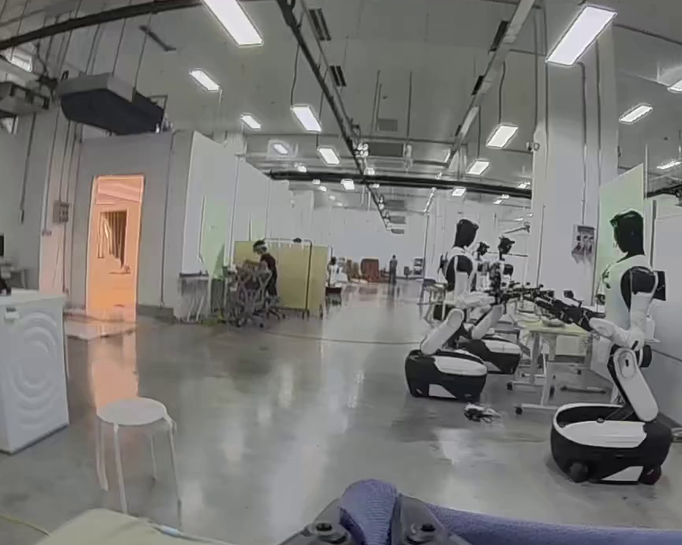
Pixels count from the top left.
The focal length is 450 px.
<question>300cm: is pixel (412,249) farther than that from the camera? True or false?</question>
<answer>true</answer>
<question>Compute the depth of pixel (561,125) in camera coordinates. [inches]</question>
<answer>222.5</answer>
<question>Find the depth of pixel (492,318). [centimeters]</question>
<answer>499.2</answer>
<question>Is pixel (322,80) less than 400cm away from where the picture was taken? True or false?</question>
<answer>false</answer>
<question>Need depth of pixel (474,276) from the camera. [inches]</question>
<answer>147.9</answer>
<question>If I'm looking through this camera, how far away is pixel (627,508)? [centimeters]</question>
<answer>180.8</answer>
